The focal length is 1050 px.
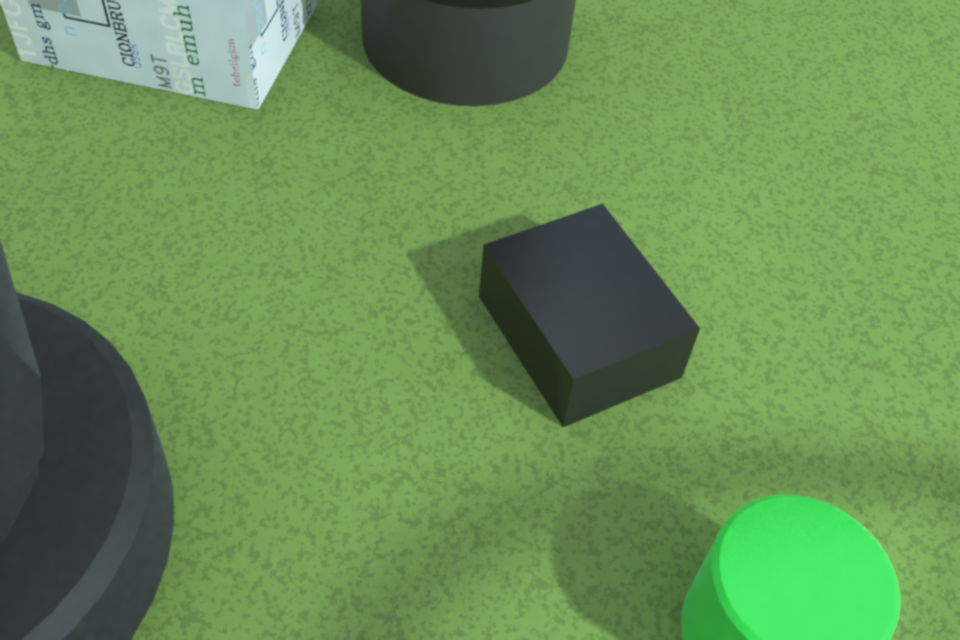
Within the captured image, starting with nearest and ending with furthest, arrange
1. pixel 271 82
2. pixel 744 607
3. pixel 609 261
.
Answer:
pixel 744 607 < pixel 609 261 < pixel 271 82

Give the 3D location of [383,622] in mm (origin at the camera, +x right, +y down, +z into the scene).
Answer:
(-23, 72, 249)

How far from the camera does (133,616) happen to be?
237 mm

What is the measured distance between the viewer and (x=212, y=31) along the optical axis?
1.094 ft

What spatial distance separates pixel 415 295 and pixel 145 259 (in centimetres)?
8.1

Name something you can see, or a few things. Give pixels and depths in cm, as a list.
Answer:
- block (585, 313): 28.1 cm

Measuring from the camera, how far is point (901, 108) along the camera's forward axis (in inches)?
14.83

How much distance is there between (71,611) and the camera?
213 millimetres

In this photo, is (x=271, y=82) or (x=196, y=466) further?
(x=271, y=82)

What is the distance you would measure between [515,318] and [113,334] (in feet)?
0.37

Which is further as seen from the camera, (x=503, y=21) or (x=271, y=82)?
(x=271, y=82)

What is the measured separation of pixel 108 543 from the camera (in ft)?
0.72

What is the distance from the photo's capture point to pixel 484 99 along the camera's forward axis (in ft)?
1.19

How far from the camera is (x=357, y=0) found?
0.40 m

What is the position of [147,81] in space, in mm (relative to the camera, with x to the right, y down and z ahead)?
(-113, -81, 357)

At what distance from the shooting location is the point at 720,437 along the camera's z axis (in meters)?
0.29

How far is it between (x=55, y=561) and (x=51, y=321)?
2.52 inches

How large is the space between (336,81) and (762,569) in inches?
8.91
